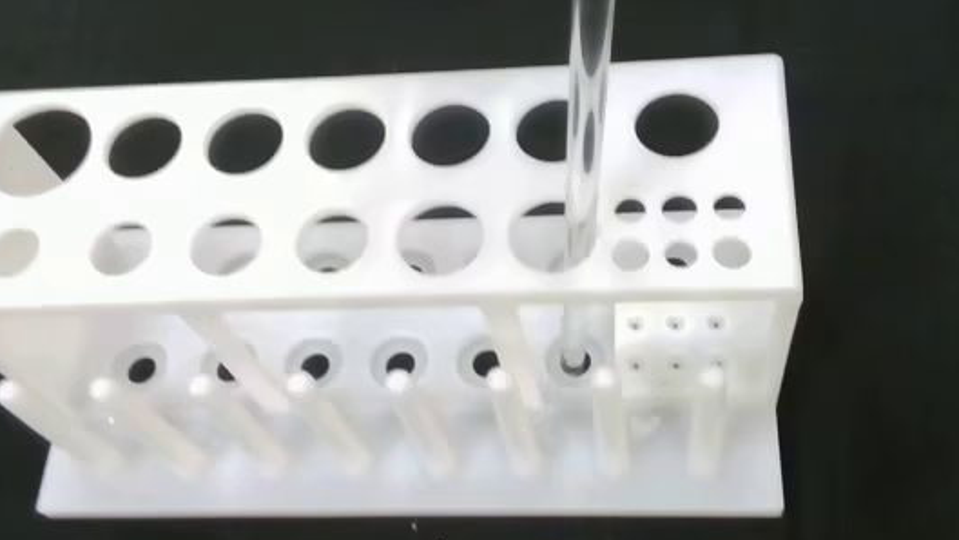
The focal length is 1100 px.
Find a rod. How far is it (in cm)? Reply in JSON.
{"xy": [588, 4], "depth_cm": 20.1}
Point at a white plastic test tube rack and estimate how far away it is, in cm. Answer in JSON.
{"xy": [258, 296], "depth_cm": 27.9}
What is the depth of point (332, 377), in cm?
36.1
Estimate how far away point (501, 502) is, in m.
0.334
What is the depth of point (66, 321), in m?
0.351
